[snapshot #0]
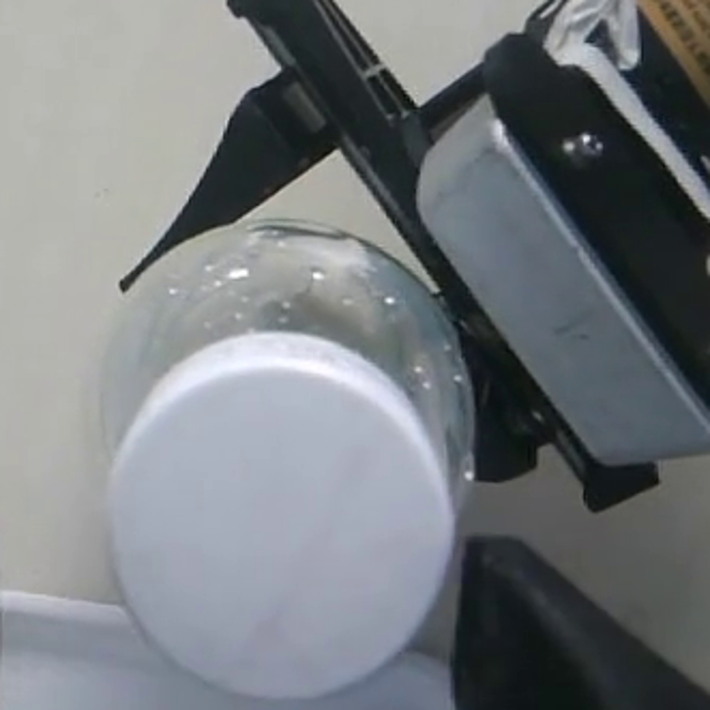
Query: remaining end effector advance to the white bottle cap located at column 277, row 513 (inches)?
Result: 0.3
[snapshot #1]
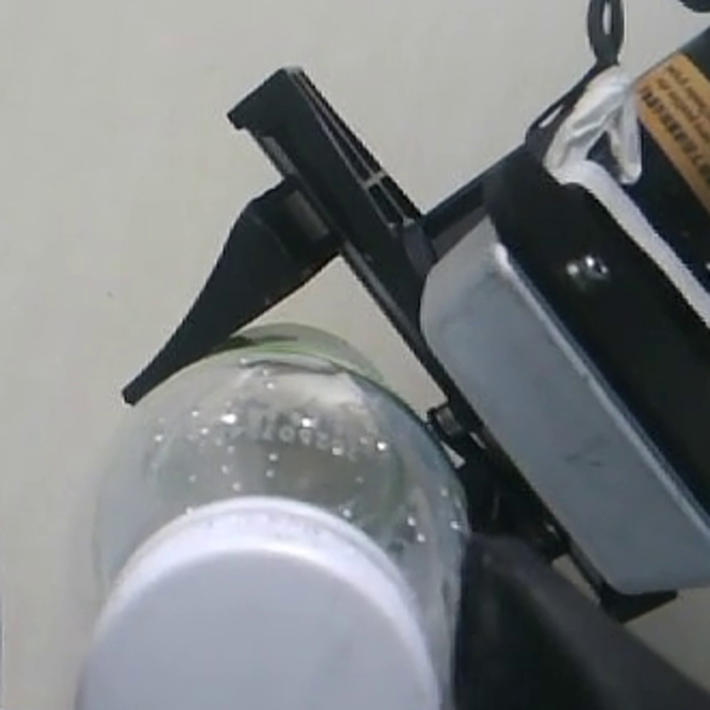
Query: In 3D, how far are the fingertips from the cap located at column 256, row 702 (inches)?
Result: 0.4
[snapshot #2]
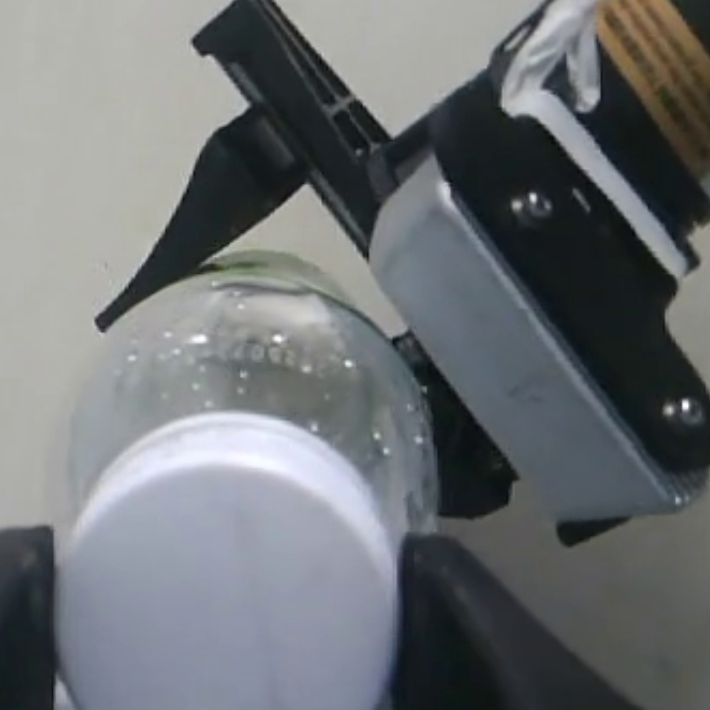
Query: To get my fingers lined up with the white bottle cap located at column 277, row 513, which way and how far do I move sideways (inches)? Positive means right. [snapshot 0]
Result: 0.2
